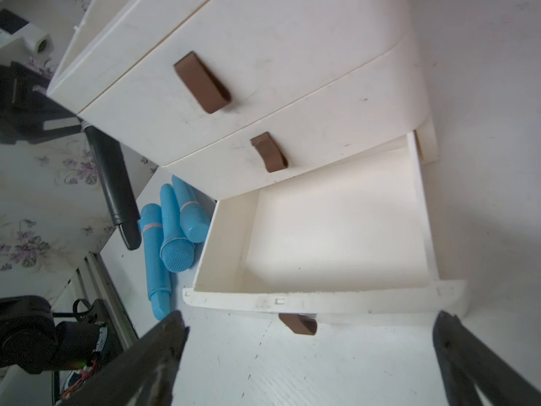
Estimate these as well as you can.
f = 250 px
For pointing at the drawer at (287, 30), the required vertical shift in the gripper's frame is up.
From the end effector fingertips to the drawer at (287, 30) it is 6 inches.
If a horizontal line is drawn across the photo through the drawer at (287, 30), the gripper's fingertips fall below it.
